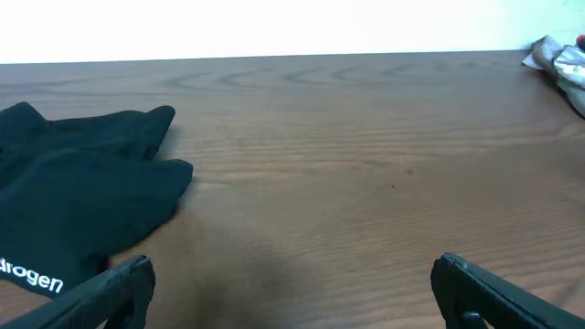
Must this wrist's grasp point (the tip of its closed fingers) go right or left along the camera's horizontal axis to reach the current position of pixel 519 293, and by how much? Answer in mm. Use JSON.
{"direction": "right", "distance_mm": 50}

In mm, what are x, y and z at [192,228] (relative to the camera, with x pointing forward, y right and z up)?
(276, -95, -60)

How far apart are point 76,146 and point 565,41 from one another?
1115 millimetres

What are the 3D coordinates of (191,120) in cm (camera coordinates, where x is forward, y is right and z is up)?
(40.7, -14.1, 6.2)

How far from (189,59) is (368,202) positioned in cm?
43.3

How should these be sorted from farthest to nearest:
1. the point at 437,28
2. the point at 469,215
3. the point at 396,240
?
the point at 437,28
the point at 469,215
the point at 396,240

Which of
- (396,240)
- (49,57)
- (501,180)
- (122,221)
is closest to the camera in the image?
(122,221)

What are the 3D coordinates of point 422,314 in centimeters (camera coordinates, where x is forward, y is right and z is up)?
(23.4, 10.2, -11.9)

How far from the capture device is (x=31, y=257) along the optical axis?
0.623ft

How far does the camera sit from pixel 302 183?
33.3 centimetres

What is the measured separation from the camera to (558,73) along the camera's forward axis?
0.591 metres

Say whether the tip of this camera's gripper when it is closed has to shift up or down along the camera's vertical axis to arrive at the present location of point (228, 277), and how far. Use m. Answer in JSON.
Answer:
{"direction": "down", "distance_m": 0.059}

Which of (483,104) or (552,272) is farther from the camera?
(483,104)

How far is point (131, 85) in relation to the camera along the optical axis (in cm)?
46.6

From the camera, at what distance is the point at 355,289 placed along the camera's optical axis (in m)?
0.245

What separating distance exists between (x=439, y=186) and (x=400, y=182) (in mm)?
46

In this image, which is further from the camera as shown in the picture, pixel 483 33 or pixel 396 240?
pixel 483 33

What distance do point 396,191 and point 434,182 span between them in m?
0.055

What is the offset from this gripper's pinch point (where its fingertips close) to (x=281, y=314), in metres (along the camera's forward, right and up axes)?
(0.130, -0.009, -0.080)

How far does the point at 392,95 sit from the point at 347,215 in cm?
29.0

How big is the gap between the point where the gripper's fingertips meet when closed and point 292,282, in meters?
0.163

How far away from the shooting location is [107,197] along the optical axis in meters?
0.231

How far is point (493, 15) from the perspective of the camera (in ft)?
2.250

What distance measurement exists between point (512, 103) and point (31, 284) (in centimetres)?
67.9

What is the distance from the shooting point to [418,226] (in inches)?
11.84

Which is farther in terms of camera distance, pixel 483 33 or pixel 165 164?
pixel 483 33

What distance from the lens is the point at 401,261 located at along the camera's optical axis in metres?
0.268
